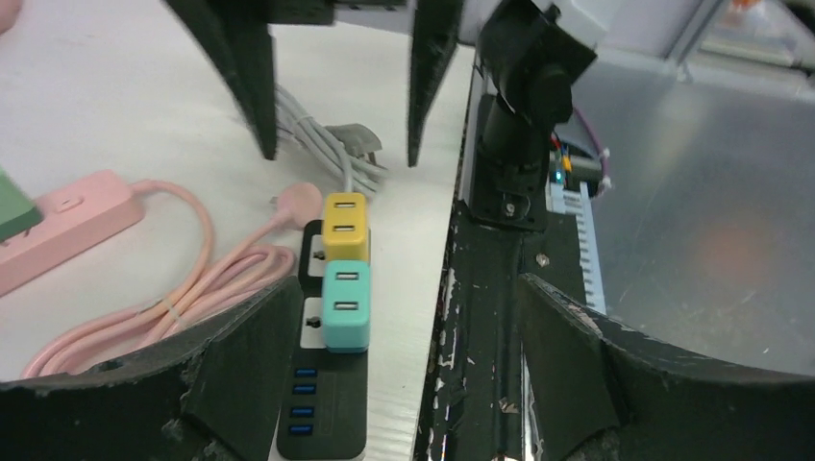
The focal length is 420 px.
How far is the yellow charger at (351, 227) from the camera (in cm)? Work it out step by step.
Actual span: about 2.6 cm
Endpoints: (323, 227), (367, 227)
Span in the image = 367 - 323 = 44 px
Distance from the camera = focal length * actual span / span in the image = 420 * 2.6 / 44 = 24.8 cm
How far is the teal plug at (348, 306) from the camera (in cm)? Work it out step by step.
Actual span: about 2.4 cm
Endpoints: (323, 306), (369, 307)
Span in the image = sqrt((369 - 323)^2 + (307 - 306)^2) = 46 px
Distance from the camera = focal length * actual span / span in the image = 420 * 2.4 / 46 = 21.9 cm
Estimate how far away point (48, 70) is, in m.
0.433
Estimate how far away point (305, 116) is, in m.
0.376
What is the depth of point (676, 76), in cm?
58.7
